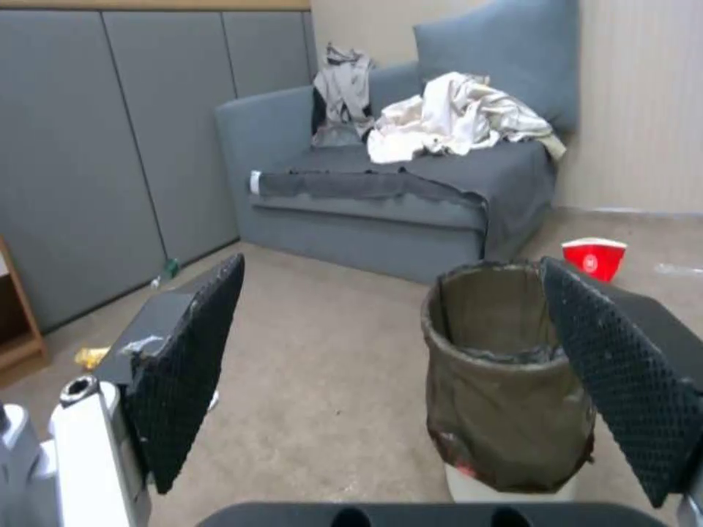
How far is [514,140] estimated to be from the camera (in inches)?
50.54

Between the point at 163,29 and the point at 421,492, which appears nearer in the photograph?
the point at 421,492

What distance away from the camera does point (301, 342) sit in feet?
3.442

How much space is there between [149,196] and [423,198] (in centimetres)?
130.7

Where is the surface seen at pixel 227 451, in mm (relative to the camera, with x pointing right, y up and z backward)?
(-261, -290, -752)

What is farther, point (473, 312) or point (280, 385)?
point (280, 385)

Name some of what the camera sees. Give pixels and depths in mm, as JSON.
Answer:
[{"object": "trash can", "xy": [505, 381], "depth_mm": 422}]

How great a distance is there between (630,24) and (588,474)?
1259 millimetres

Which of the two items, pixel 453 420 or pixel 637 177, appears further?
pixel 637 177

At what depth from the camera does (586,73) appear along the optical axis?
4.459 ft

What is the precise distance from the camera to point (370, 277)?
1317 millimetres

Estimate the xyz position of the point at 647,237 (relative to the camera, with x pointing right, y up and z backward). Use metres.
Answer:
(0.994, 0.079, -1.198)

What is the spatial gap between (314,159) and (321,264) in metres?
0.409

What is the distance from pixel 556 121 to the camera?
4.479ft

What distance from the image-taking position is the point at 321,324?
111.7 centimetres

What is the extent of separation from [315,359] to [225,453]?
29.5cm

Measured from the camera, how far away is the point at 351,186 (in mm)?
1290

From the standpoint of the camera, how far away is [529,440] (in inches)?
17.50
